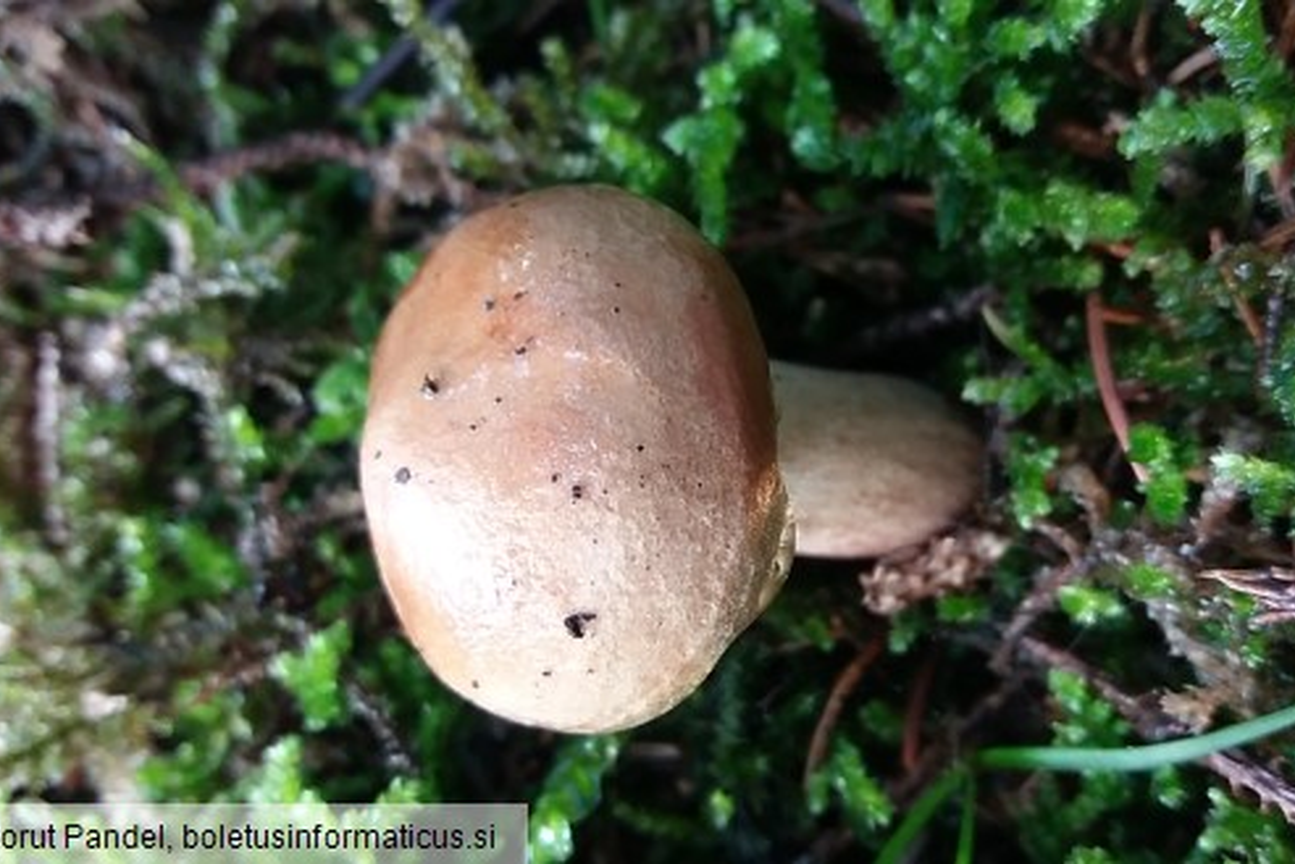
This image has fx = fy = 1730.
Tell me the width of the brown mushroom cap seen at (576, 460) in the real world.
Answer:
50 millimeters
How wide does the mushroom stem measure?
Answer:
22 millimeters
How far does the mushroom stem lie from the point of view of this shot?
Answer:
189 millimeters
